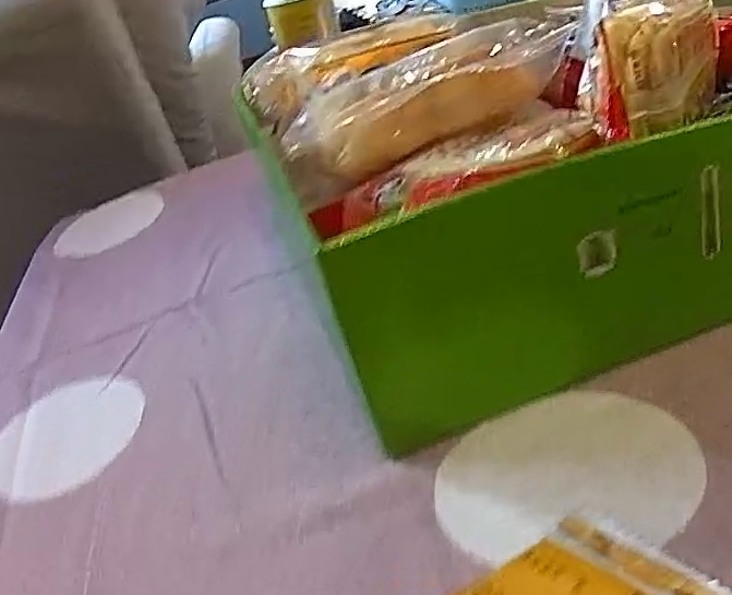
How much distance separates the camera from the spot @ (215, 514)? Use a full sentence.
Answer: The camera sees the spot @ (215, 514) at a depth of 23.4 centimetres.
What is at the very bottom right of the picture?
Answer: A yellow-orange package, partly in view.
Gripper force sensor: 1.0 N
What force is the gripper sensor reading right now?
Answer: The gripper force sensor reads 1.0 N.
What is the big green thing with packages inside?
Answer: An open box.
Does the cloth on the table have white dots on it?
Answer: Yes, large white dots.
